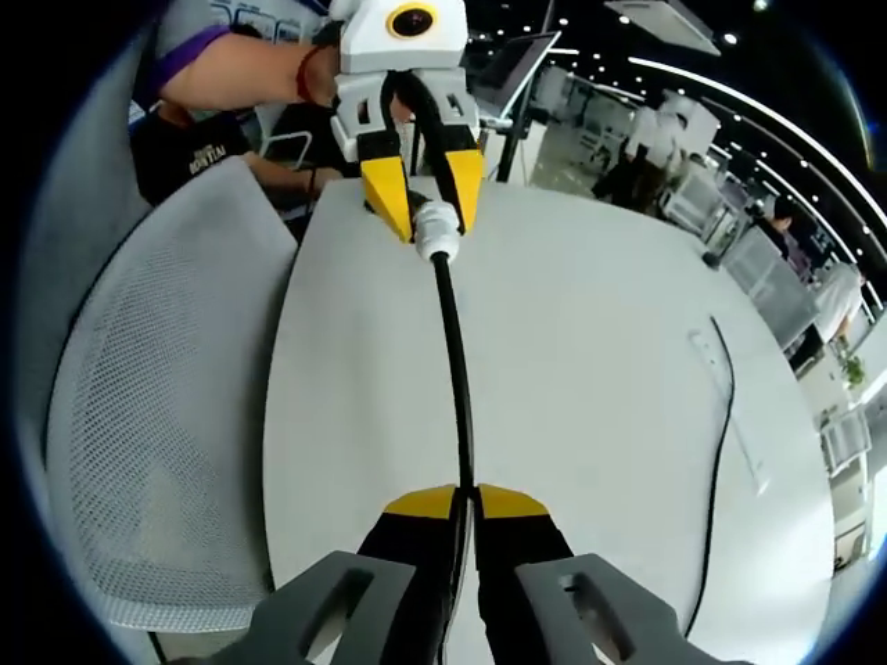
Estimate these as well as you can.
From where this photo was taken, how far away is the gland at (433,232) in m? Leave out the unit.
0.12
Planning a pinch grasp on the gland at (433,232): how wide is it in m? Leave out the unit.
0.02
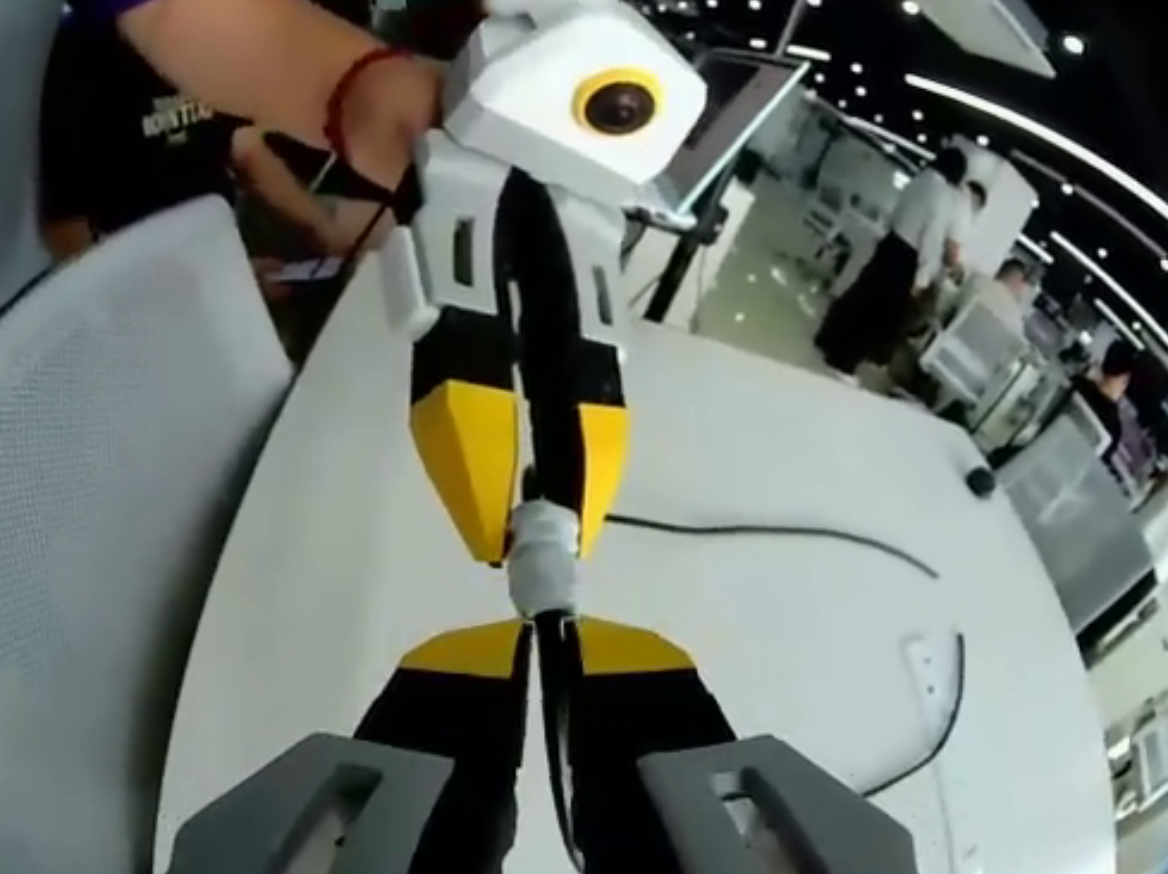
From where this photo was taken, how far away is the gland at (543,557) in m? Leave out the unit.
0.12
